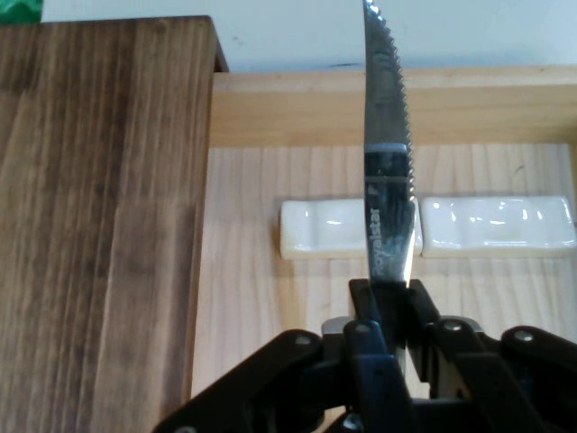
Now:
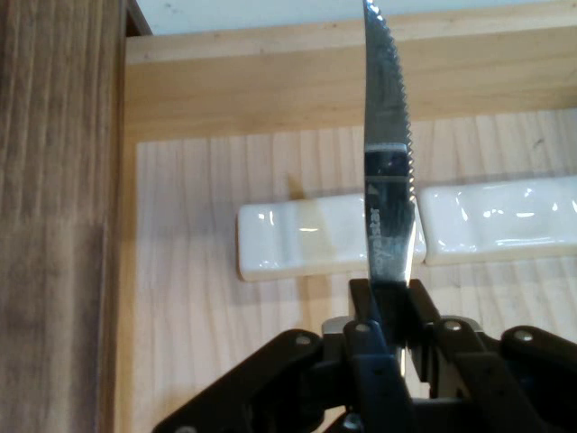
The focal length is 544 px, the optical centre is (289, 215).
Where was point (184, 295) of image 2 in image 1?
[236, 266]
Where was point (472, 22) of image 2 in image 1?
[467, 78]
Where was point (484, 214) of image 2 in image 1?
[470, 220]
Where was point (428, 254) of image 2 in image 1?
[424, 249]
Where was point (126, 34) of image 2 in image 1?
[214, 71]
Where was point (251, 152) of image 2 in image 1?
[294, 161]
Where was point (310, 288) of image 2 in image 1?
[332, 268]
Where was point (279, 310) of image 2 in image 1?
[307, 284]
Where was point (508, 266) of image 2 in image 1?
[487, 262]
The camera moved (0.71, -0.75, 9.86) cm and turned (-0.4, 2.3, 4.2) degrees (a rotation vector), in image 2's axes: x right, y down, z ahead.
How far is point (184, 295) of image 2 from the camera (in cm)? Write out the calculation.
Match in image 1: (236, 266)
Lens distortion: small
With the camera's turn undone = (236, 266) rotated by (0.4, -2.3, -4.2) degrees = (218, 267)
Parallax in x = 218 - 184 = 34 px
Pixels from centre = 218 - 289 = -71 px
Depth = (focal length * move right - pixels from centre * move ahead) / parallax = (544 * 0.71 - (-71) * 9.86) / 34 = (386.24 - (-700.06)) / 34 = 1086.3 / 34 = 31.9 cm
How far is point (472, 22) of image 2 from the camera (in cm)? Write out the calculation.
Match in image 1: (467, 78)
Lens distortion: small
With the camera's turn undone = (467, 78) rotated by (0.4, -2.3, -4.2) degrees = (433, 64)
Parallax in y = 64 - 22 = 42 px
Pixels from centre = 64 - 215 = -151 px
Depth = (focal length * move down - pixels from centre * move ahead) / parallax = (544 * (-0.75) - (-151) * 9.86) / 42 = (-408 - (-1488.86)) / 42 = 1080.86 / 42 = 25.7 cm
